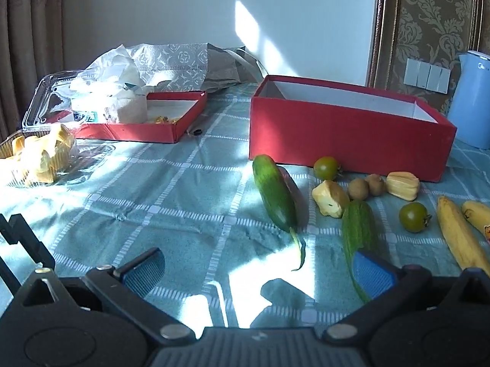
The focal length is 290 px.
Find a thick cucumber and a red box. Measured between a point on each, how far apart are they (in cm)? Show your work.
Thick cucumber: pixel (277, 199), depth ~ 30.2 cm
Red box: pixel (302, 120), depth ~ 37.1 cm
Difference in the image plane ~ 10.7 cm
Depth difference = 37.1 - 30.2 = 6.9 cm
Straight-line distance = sqrt(difference in the image plane**2 + depth difference**2) = sqrt(10.7**2 + 6.9**2) = 12.7 cm
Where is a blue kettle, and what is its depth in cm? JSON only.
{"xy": [476, 111], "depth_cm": 52.6}
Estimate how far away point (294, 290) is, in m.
0.230
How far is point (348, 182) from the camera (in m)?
0.383
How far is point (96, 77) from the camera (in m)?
0.461
